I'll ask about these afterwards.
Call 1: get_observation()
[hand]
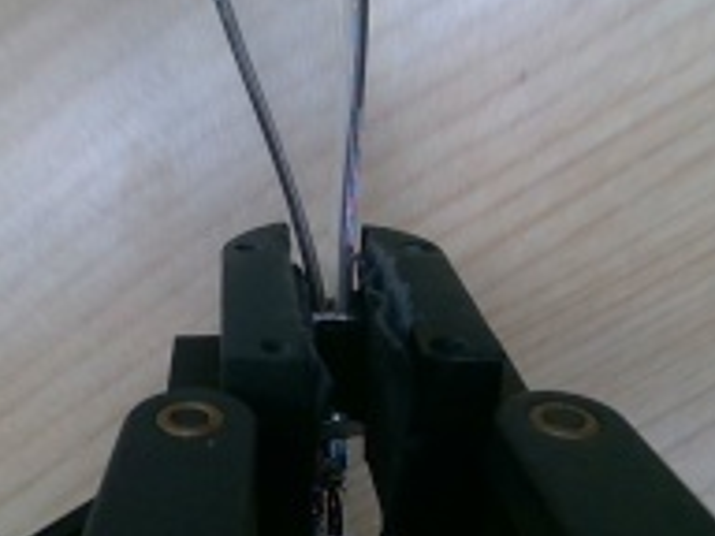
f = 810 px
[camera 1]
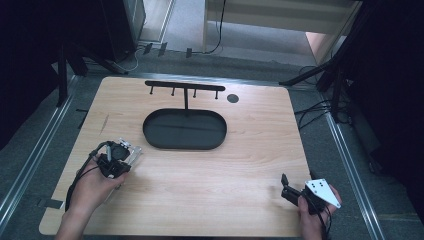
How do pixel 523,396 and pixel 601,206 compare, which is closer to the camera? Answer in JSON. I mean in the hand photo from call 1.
{"value": "pixel 523,396"}
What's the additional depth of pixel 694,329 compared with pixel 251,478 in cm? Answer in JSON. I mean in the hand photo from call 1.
{"value_cm": 6.1}
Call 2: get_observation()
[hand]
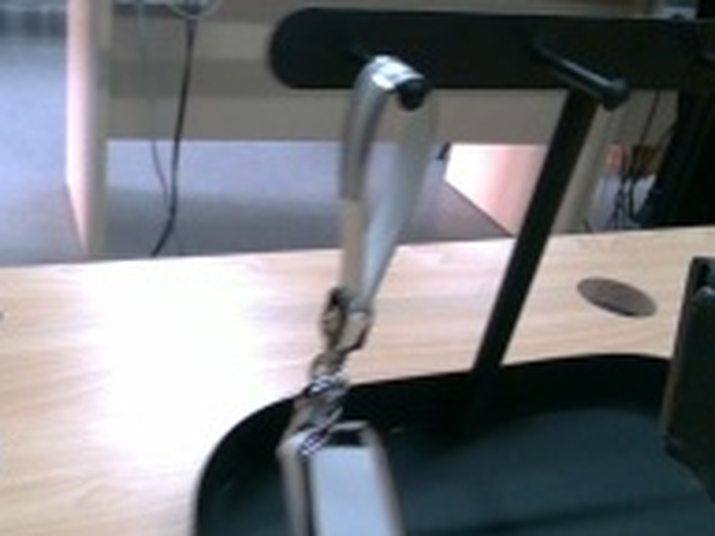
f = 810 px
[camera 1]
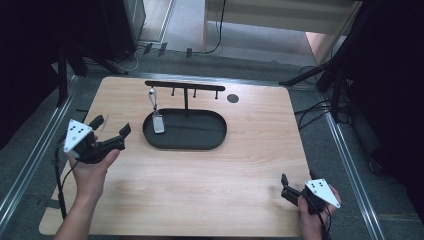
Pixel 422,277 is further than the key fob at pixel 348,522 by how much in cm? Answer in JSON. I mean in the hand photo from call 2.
{"value_cm": 25.5}
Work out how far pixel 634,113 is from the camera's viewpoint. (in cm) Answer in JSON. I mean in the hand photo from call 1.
{"value_cm": 12.7}
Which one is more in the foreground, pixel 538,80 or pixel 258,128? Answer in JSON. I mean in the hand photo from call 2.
{"value": "pixel 538,80"}
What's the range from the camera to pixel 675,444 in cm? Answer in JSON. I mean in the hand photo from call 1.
{"value_cm": 12.7}
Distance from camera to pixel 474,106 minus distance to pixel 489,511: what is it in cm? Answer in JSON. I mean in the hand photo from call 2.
{"value_cm": 143.1}
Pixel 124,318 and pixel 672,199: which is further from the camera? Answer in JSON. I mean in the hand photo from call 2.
{"value": "pixel 672,199"}
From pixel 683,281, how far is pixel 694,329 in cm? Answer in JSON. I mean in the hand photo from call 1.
{"value_cm": 0.7}
